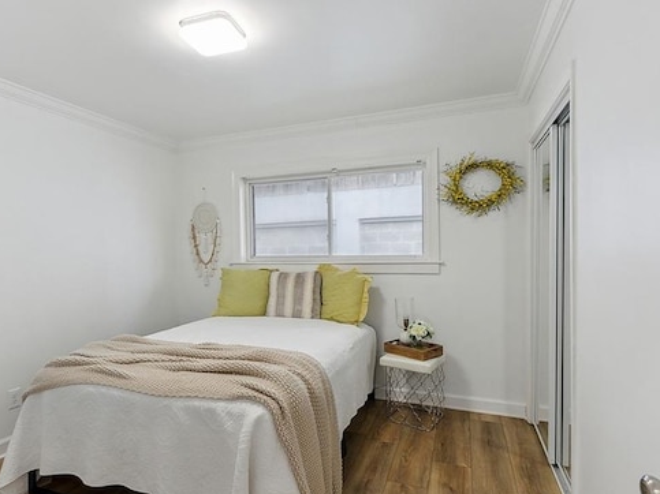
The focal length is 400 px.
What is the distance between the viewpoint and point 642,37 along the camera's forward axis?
113 cm

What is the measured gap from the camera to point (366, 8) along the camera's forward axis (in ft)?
6.15

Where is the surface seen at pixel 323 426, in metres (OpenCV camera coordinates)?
(-0.04, 0.85, 1.94)

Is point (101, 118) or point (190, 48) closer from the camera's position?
point (190, 48)

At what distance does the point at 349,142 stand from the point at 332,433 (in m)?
2.41

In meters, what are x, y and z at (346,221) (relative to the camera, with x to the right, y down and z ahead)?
(0.14, -0.23, 3.68)

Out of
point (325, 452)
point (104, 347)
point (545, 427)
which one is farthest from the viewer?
point (545, 427)

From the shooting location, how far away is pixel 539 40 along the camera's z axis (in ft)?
7.20

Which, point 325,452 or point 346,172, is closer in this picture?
point 325,452

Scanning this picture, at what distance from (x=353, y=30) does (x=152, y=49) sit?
112 centimetres

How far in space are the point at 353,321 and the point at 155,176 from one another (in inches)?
94.3

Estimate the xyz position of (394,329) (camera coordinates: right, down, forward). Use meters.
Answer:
(0.52, 0.69, 3.42)

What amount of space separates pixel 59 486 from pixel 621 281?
9.13 ft

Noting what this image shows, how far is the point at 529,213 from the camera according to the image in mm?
3013

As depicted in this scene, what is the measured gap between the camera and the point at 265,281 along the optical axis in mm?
3498

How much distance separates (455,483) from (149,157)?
141 inches

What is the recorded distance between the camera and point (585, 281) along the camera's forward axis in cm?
166

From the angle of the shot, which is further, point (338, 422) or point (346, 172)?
point (346, 172)

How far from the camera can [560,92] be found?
6.45ft

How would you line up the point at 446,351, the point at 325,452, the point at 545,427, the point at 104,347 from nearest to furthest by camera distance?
1. the point at 325,452
2. the point at 104,347
3. the point at 545,427
4. the point at 446,351

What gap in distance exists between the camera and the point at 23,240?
2.59m

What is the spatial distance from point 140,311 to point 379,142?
2.66 metres

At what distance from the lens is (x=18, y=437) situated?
1.97m
